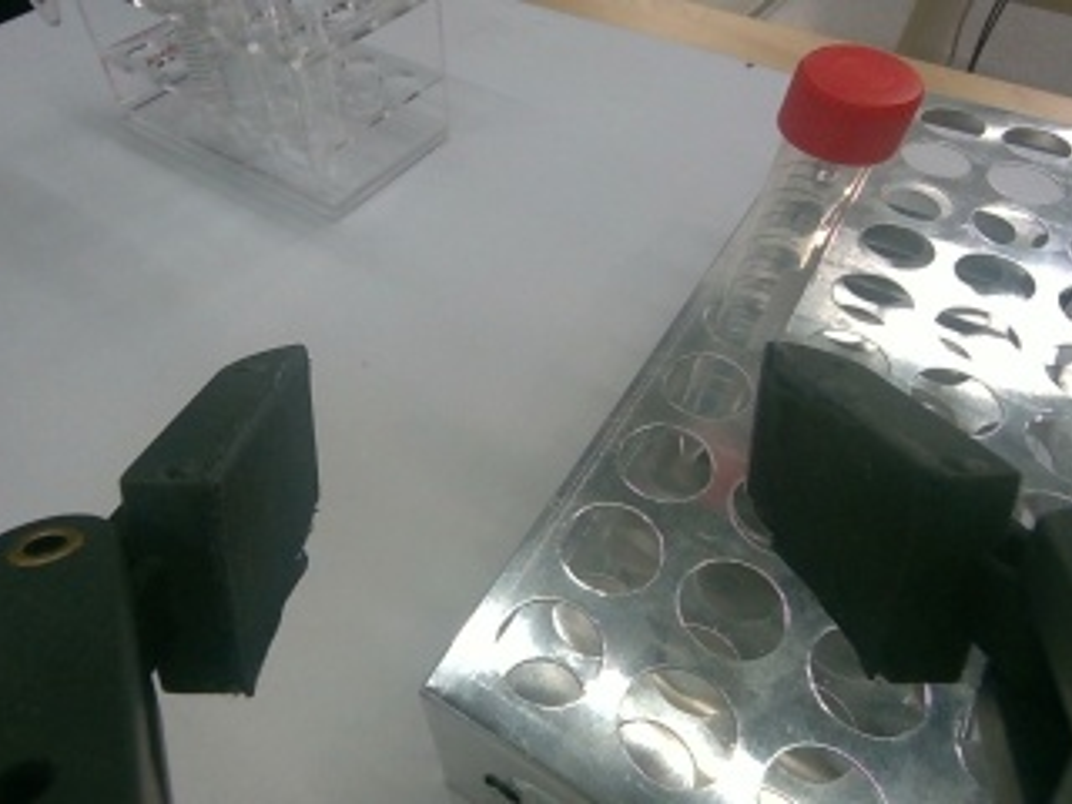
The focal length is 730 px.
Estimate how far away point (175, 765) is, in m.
0.181
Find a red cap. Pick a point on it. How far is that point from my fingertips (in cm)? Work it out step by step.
Where the fingertips would meet: at (539, 444), depth ≈ 11.2 cm
Red cap: at (855, 92), depth ≈ 11.8 cm
Forward = object depth − fingertip depth = 11.8 − 11.2 = 0.6 cm
Right of the fingertips ≈ 5.2 cm
Down from the fingertips ≈ -5.7 cm
Total distance = √(forward² + right² + down²) = √(0.6² + 5.2² + (-5.7)²) = 7.7 cm
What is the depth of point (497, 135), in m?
0.356
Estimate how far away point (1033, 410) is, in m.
0.155
